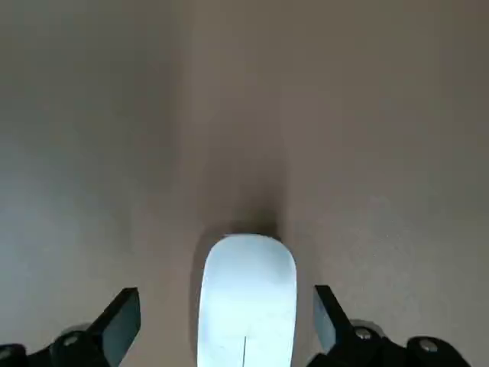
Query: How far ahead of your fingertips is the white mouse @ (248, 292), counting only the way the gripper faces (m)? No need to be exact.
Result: Depth-wise, along the approach, the white mouse @ (248, 292) lies in front of the fingers by 0.02m.
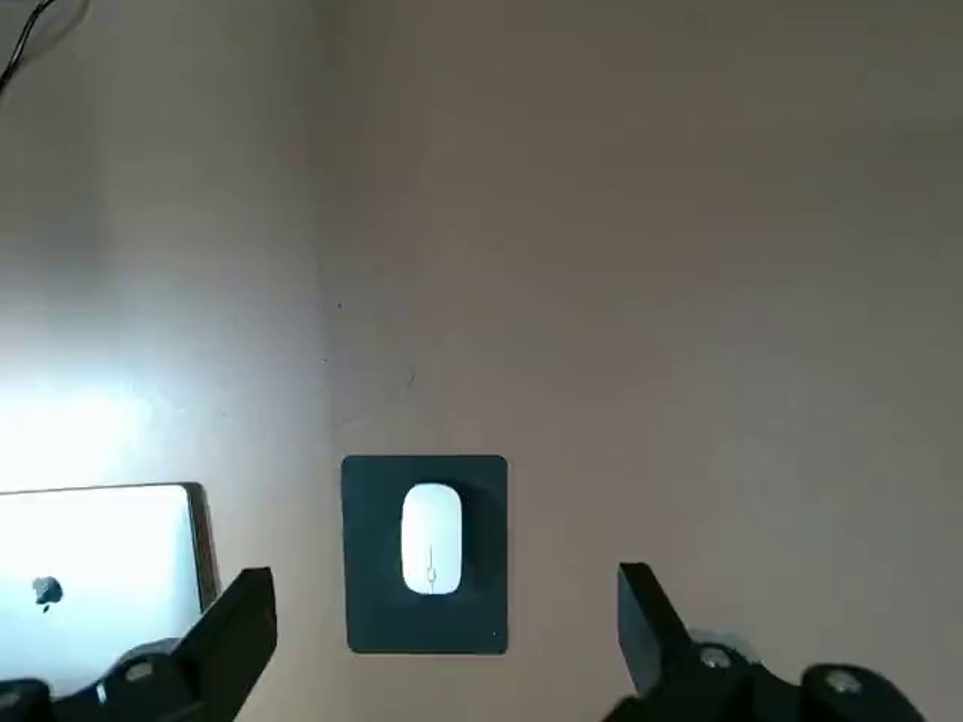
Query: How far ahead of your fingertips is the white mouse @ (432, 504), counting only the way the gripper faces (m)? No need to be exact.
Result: Depth-wise, along the approach, the white mouse @ (432, 504) lies in front of the fingers by 0.39m.
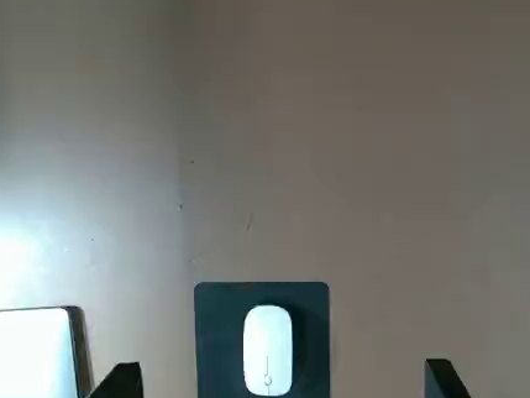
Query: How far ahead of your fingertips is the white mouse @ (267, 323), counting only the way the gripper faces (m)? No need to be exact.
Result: Depth-wise, along the approach, the white mouse @ (267, 323) lies in front of the fingers by 0.39m.
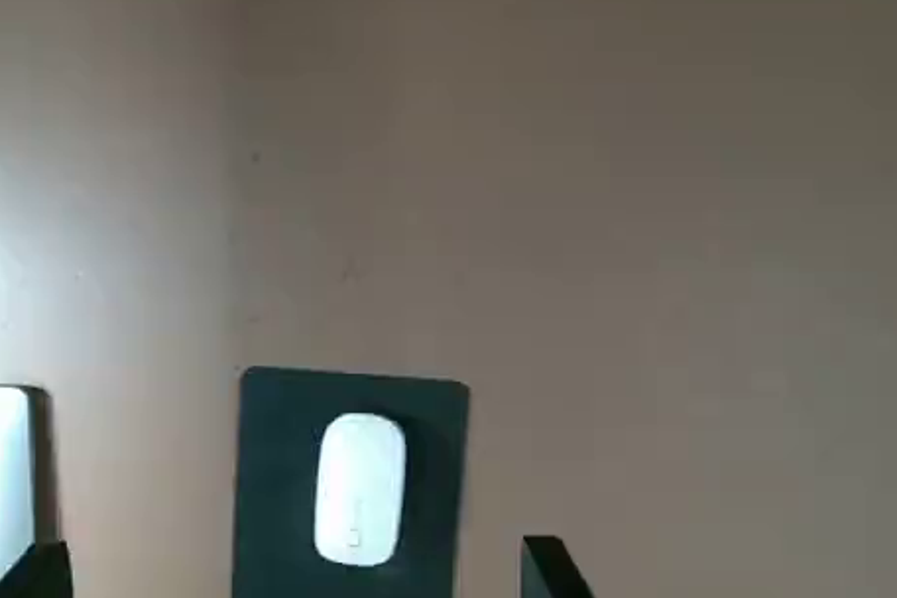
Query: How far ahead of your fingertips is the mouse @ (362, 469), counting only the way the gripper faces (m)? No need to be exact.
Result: Depth-wise, along the approach, the mouse @ (362, 469) lies in front of the fingers by 0.36m.
